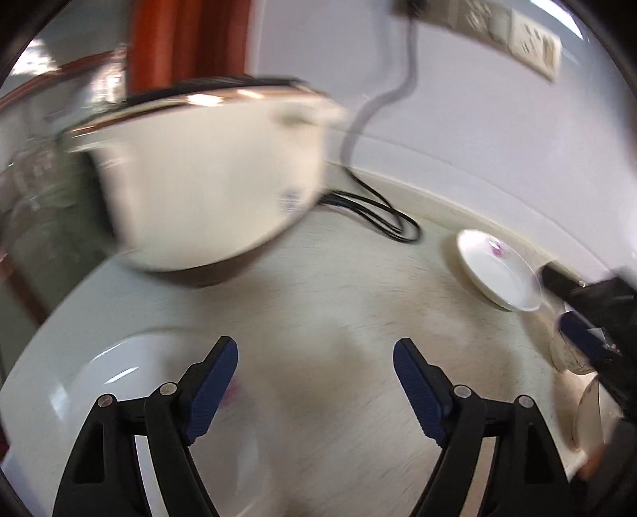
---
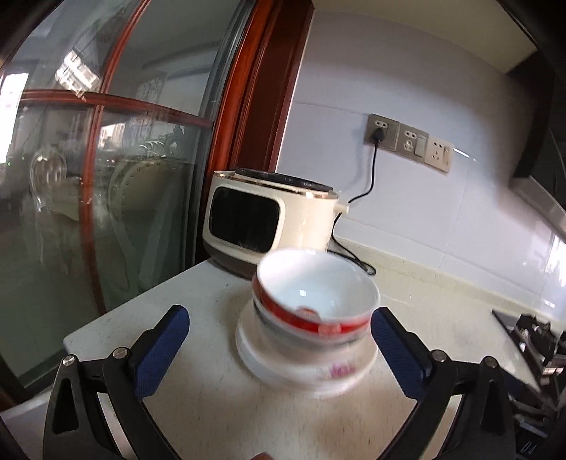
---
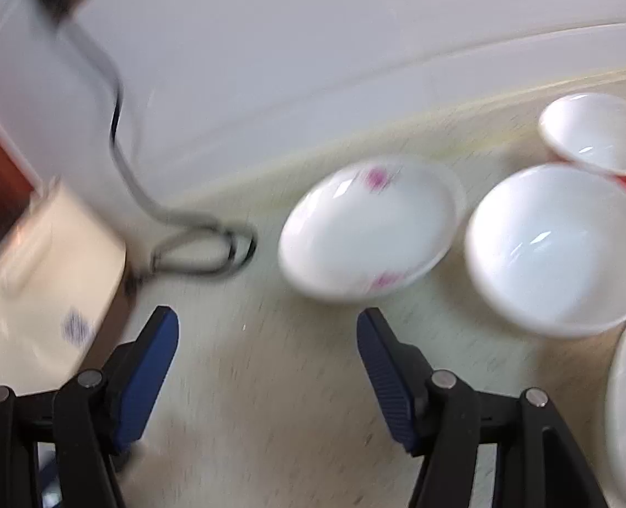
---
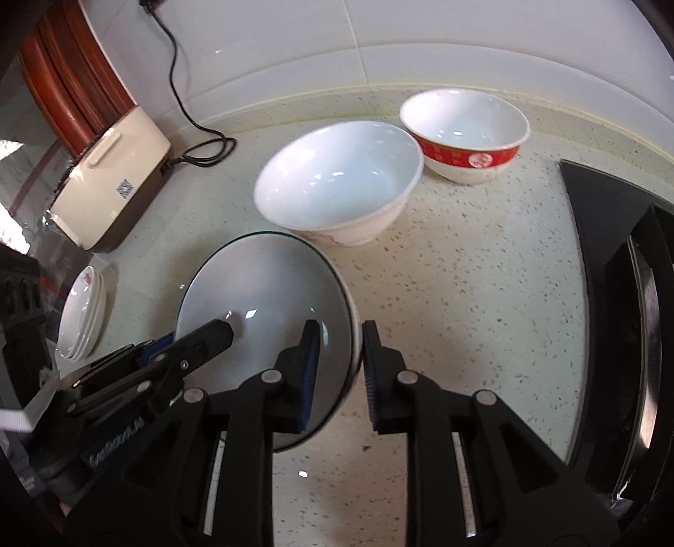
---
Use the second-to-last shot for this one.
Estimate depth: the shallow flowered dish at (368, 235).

11.0 in

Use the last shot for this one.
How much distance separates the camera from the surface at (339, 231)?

5.2 in

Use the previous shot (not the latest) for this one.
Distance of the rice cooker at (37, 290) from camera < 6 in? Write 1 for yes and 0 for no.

0

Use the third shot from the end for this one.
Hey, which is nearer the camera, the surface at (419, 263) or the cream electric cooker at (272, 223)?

the cream electric cooker at (272, 223)

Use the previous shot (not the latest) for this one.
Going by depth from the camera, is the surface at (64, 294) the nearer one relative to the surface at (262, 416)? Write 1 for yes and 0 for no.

0

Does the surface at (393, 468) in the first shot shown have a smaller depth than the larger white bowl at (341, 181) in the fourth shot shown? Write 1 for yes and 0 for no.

1

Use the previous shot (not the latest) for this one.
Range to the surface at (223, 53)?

10.1 in

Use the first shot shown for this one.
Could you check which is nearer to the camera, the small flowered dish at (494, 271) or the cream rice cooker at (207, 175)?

the cream rice cooker

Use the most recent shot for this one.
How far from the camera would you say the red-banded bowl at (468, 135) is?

7.7 in

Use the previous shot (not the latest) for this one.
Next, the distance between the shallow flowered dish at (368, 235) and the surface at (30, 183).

19.3 in

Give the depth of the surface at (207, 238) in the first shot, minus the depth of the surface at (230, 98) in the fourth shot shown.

-6.9 in

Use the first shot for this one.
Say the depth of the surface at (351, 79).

10.6 in

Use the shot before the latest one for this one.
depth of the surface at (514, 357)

6.5 in

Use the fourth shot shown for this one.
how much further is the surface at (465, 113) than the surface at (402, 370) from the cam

4.2 in

